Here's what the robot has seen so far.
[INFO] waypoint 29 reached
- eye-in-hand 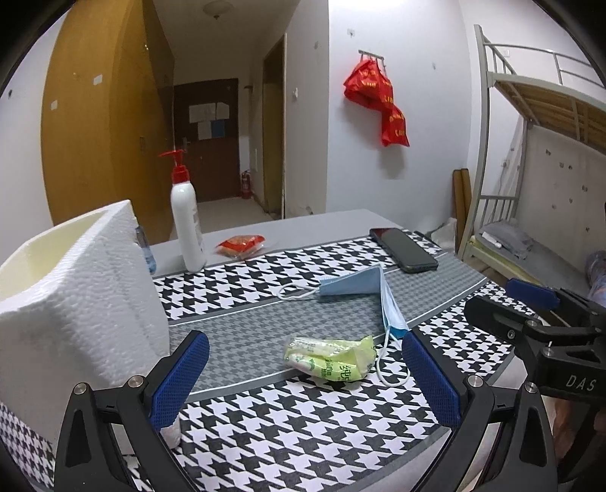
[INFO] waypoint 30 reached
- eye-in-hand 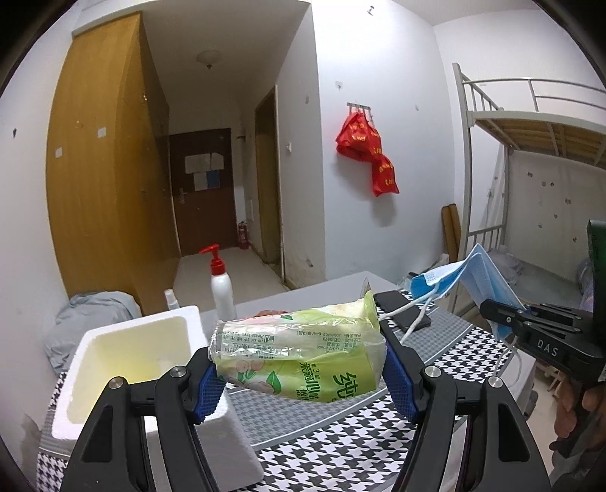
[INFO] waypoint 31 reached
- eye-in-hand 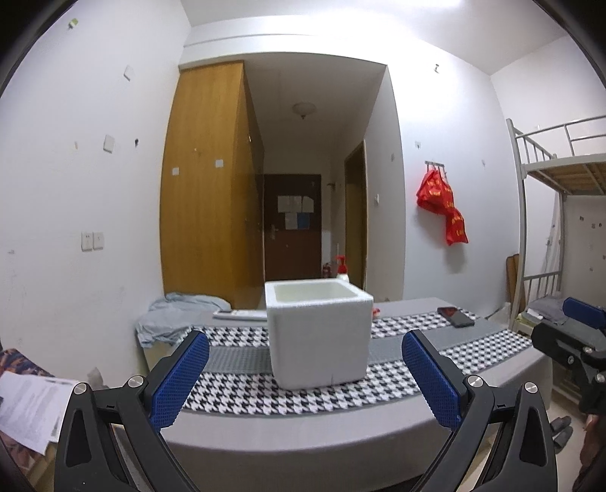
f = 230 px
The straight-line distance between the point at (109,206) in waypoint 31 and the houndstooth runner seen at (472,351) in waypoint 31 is 1.62 meters.
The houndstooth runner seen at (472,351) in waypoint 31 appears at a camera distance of 0.42 meters.
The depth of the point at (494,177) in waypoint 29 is 1.52 meters.
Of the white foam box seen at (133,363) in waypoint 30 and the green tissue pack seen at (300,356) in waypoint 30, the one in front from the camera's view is the green tissue pack.
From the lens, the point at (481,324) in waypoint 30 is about 1.36 meters away.
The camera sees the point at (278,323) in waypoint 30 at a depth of 0.09 meters.
